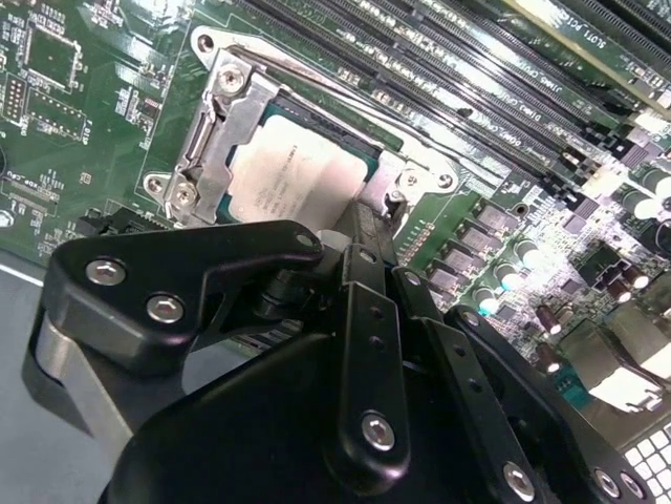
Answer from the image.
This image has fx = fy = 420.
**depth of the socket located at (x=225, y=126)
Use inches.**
5.6 inches

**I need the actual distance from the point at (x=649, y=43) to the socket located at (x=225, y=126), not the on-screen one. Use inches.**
5.3 inches

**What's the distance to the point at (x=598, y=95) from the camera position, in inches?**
5.3 inches

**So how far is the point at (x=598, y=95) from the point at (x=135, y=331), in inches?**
5.9 inches

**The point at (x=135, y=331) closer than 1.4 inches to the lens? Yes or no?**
No

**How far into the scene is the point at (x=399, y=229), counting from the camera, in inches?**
6.5 inches

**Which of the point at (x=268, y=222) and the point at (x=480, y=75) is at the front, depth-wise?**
The point at (x=268, y=222)

